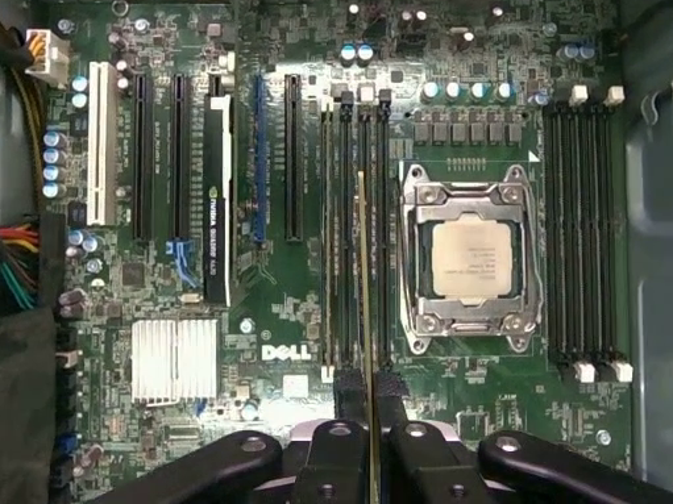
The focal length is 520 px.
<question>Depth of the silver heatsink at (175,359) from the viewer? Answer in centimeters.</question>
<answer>About 27.1 cm</answer>
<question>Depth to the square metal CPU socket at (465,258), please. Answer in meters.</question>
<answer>About 0.280 m</answer>
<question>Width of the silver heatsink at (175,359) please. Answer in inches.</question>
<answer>About 1.7 in</answer>
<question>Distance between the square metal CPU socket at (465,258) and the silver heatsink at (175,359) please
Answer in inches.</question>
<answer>About 6.4 in</answer>
